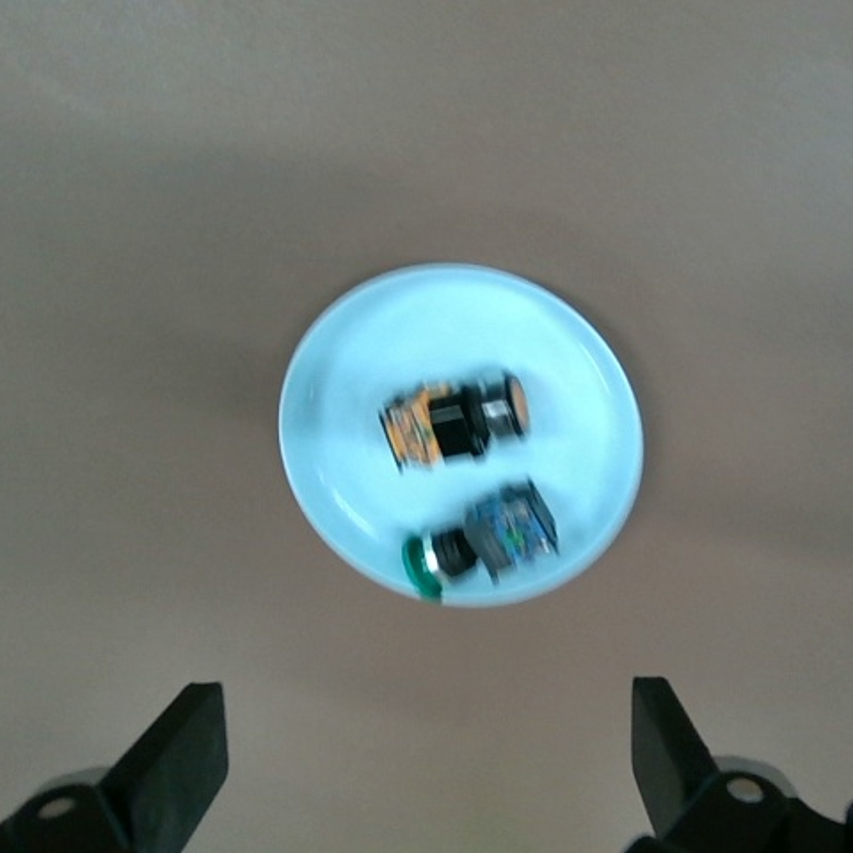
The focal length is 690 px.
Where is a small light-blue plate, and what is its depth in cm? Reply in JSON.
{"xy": [347, 356], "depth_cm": 35.6}
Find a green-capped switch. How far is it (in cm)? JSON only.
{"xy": [480, 542], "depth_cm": 35.6}
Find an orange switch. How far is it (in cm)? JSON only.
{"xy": [454, 423], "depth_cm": 33.2}
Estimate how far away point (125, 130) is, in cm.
32.7
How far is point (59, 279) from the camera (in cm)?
36.0
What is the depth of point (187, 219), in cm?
34.0
